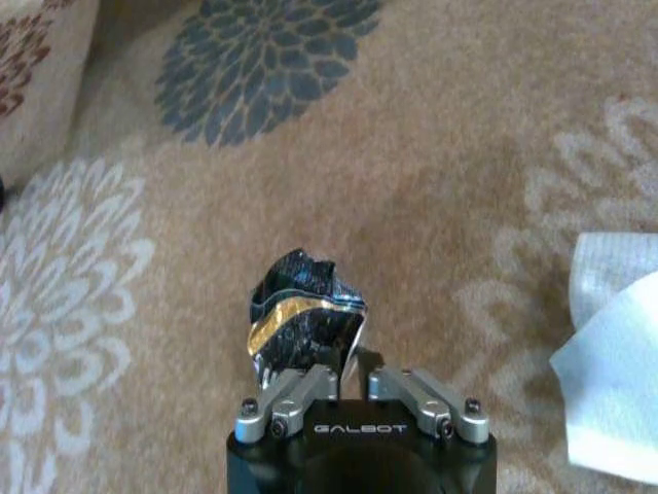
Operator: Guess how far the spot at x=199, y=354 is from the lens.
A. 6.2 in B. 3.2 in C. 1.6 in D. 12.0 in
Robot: D.
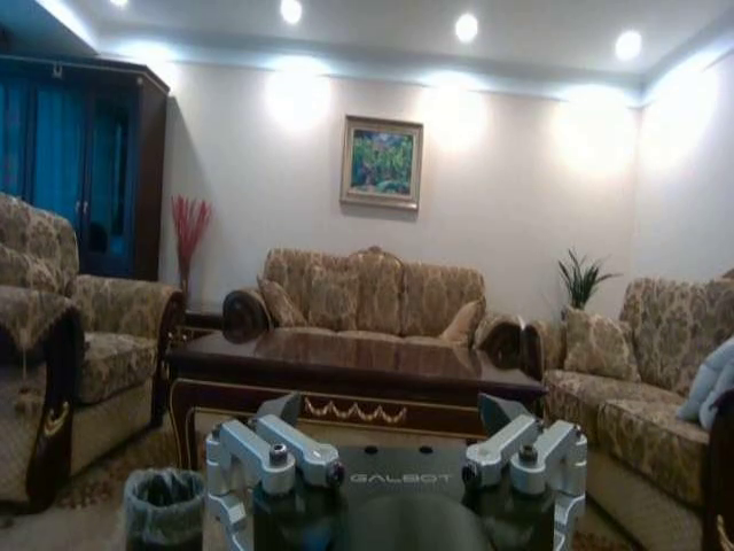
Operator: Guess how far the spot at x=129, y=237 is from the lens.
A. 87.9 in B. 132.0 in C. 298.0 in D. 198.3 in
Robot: B.
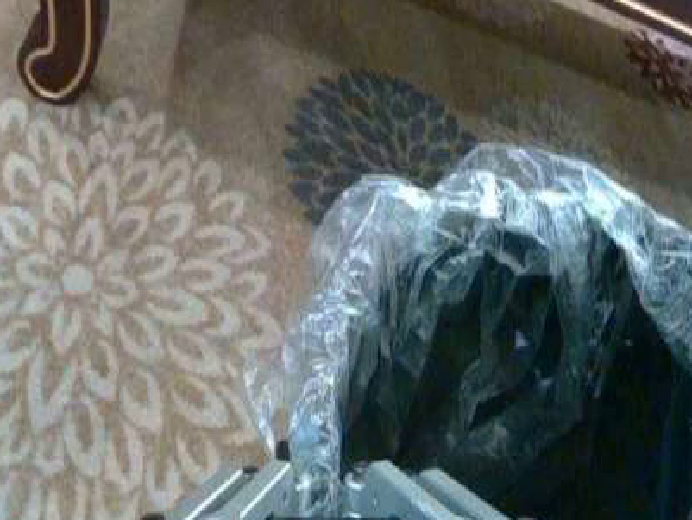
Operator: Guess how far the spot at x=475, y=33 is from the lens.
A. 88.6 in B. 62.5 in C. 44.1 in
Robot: C.
